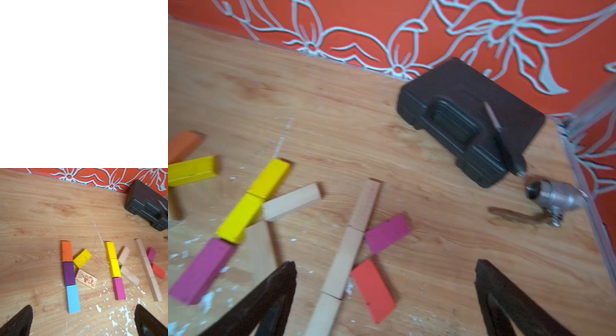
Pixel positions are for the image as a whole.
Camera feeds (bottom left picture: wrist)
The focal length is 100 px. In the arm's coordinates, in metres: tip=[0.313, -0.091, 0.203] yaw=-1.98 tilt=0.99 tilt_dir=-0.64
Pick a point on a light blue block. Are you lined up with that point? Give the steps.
Light blue block: at (73, 299)
Where the gripper would land, going straight down: (59, 309)
Gap right in the picture ≈ 0.031 m
Gap up in the picture ≈ 0.021 m
Picture right, in the arm's axes = (cos(yaw), sin(yaw)) = (cos(-1.98), sin(-1.98)) = (-0.398, -0.917)
Picture up, in the arm's axes = (-sin(yaw), cos(yaw)) = (0.917, -0.398)
Move = gap right × picture right + gap up × picture up = 0.031 × (-0.398, -0.917) + 0.021 × (0.917, -0.398) = (0.007, -0.037) m
Target = tip + move = (0.313, -0.091) + (0.007, -0.037) = (0.320, -0.128) m
Distance to move = √(0.007² + (-0.037)²) = 0.038 m
Lined up (within 0.02 m)? 0.038 ≥ 0.02, so no
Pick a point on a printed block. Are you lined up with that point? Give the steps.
Printed block: at (86, 279)
Where the gripper would land, going straight down: (59, 309)
Gap right in the picture ≈ 0.067 m
Gap up in the picture ≈ 0.071 m
Picture right, in the arm's axes = (cos(yaw), sin(yaw)) = (cos(-1.98), sin(-1.98)) = (-0.398, -0.917)
Picture up, in the arm's axes = (-sin(yaw), cos(yaw)) = (0.917, -0.398)
Move = gap right × picture right + gap up × picture up = 0.067 × (-0.398, -0.917) + 0.071 × (0.917, -0.398) = (0.038, -0.090) m
Target = tip + move = (0.313, -0.091) + (0.038, -0.090) = (0.351, -0.181) m
Distance to move = √(0.038² + (-0.090)²) = 0.098 m
Lined up (within 0.02 m)? 0.098 ≥ 0.02, so no
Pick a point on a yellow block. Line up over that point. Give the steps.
Yellow block: at (82, 258)
Where the gripper would land, going straight down: (59, 309)
Gap right in the picture ≈ 0.054 m
Gap up in the picture ≈ 0.128 m
Picture right, in the arm's axes = (cos(yaw), sin(yaw)) = (cos(-1.98), sin(-1.98)) = (-0.398, -0.917)
Picture up, in the arm's axes = (-sin(yaw), cos(yaw)) = (0.917, -0.398)
Move = gap right × picture right + gap up × picture up = 0.054 × (-0.398, -0.917) + 0.128 × (0.917, -0.398) = (0.096, -0.100) m
Target = tip + move = (0.313, -0.091) + (0.096, -0.100) = (0.409, -0.191) m
Distance to move = √(0.096² + (-0.100)²) = 0.139 m
Lined up to begin with (within 0.02 m)? 0.139 ≥ 0.02, so no
